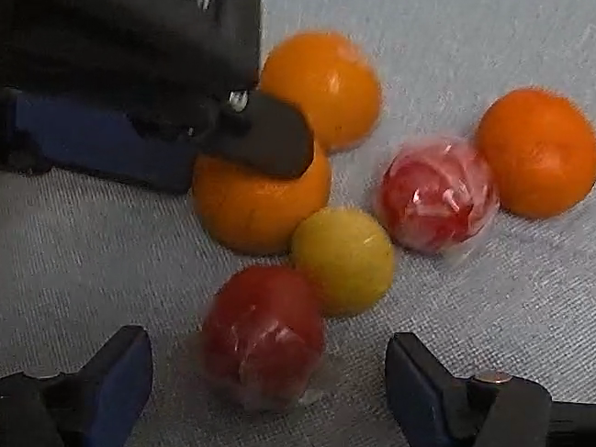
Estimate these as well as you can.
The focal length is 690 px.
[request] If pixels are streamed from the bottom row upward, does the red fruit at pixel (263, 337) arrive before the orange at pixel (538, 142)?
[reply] yes
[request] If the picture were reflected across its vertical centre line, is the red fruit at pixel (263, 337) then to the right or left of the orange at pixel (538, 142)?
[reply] right
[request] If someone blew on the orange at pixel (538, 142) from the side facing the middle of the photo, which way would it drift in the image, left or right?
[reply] right
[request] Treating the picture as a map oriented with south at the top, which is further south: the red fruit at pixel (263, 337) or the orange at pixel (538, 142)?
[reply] the orange
